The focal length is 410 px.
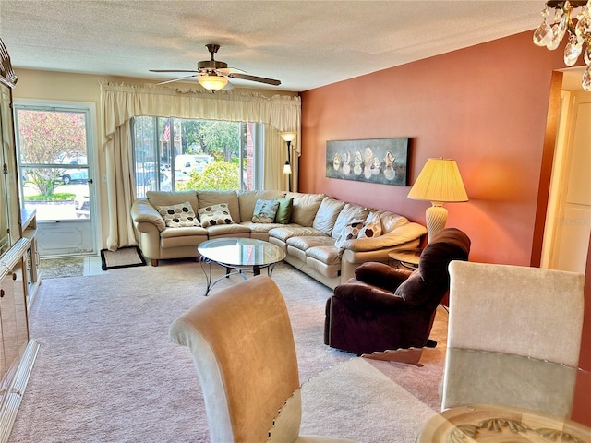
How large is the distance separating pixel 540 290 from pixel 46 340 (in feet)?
10.7

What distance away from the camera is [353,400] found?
2.43m

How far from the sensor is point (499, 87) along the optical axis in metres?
3.35

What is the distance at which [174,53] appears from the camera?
412cm

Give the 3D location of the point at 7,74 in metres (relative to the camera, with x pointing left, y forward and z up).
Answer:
(1.91, 2.75, 0.98)

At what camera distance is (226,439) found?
121cm

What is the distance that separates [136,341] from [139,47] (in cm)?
264

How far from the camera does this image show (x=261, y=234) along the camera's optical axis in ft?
17.9

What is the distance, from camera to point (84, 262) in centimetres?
525

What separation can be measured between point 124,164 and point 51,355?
3.29 meters

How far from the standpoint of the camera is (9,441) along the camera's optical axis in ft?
6.63

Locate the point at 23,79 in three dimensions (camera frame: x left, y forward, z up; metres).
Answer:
(3.32, 5.06, 1.73)

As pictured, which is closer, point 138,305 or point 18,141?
point 138,305

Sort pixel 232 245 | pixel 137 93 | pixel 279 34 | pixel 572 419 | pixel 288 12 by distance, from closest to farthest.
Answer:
pixel 572 419
pixel 288 12
pixel 279 34
pixel 232 245
pixel 137 93

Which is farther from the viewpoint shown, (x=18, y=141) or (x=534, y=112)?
(x=18, y=141)

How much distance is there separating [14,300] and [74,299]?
1429 mm

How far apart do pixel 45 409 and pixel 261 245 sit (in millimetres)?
2461

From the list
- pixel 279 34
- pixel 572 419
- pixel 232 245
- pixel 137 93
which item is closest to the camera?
pixel 572 419

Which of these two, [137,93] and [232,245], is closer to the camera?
[232,245]

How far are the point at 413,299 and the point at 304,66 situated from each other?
2977 millimetres

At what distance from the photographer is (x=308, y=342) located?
3170 mm

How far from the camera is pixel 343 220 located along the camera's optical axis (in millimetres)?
4965

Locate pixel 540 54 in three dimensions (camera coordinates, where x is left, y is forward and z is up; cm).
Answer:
(-178, 301, 121)
